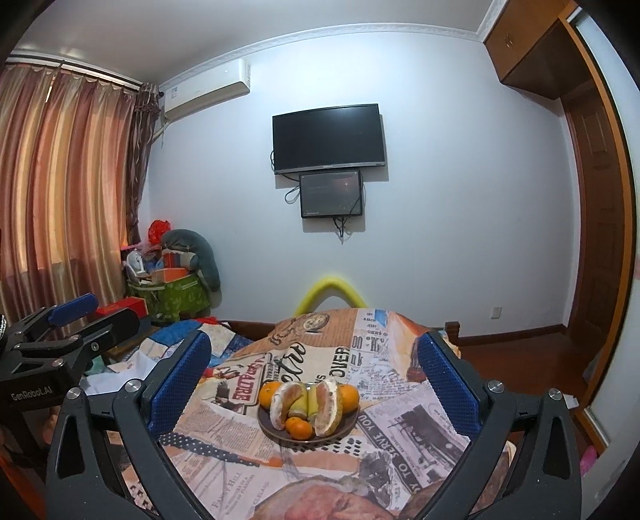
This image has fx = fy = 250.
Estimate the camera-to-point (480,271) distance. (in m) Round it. About 1.4 meters.
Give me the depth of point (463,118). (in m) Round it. About 1.3 meters.
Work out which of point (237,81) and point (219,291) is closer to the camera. Point (237,81).
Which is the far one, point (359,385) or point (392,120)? Point (392,120).
